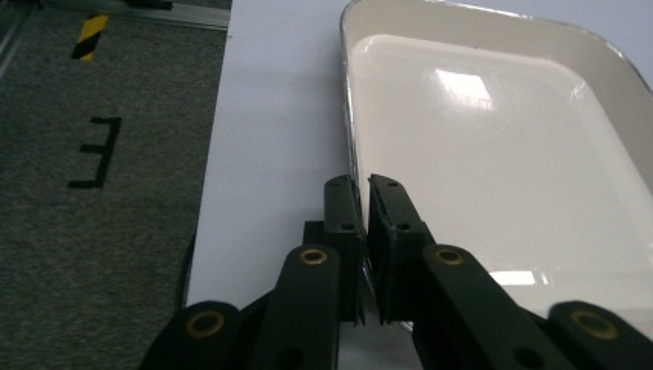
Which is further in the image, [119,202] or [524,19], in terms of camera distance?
[119,202]

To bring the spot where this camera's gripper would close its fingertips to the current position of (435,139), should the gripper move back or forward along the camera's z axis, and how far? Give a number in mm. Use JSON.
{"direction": "forward", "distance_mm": 21}

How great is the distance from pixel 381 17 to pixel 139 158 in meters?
0.784

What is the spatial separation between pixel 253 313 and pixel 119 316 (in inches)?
28.08

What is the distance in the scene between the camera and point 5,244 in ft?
2.120

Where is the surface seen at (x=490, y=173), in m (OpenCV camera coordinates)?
(0.063, -0.004, 0.129)

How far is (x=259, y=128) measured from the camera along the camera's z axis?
127mm

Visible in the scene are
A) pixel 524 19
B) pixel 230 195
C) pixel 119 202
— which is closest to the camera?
pixel 230 195

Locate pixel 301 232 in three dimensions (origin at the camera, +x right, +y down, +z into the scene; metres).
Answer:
(-0.009, 0.016, 0.110)

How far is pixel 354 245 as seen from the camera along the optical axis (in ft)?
0.240

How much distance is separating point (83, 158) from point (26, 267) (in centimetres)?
25.4

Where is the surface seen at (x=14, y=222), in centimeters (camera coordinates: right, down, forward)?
(-62.9, 7.8, 66.8)

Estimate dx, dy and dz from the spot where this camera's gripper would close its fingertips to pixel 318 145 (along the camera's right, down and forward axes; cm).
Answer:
(-1.3, -2.2, 1.5)

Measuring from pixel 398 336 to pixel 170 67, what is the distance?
1.031m

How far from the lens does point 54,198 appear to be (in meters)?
0.706

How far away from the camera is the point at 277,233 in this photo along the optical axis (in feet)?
0.357

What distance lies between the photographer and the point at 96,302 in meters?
0.627

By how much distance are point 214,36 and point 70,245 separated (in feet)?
2.306

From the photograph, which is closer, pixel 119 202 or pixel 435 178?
pixel 435 178

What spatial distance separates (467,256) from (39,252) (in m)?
0.840

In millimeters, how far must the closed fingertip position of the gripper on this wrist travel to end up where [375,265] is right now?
33

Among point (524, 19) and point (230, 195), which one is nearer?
point (230, 195)

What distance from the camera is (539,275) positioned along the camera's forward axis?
0.341 ft

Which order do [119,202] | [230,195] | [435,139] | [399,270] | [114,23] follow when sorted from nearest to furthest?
[399,270] → [230,195] → [435,139] → [119,202] → [114,23]

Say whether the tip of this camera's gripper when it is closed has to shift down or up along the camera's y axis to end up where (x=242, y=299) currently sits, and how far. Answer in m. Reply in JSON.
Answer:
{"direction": "down", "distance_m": 0.026}

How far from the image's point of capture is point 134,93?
34.30 inches

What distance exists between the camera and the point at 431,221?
109 mm
